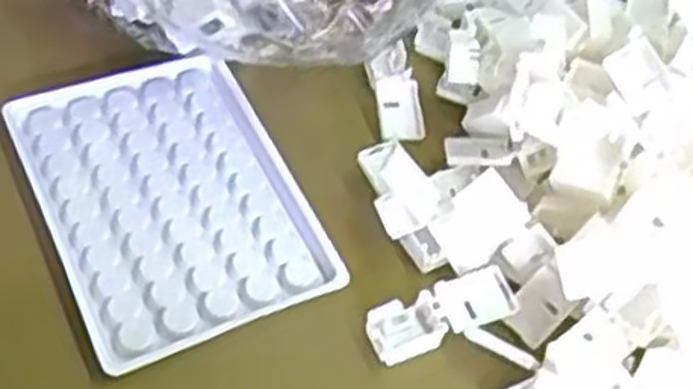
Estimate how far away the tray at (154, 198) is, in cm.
38.8
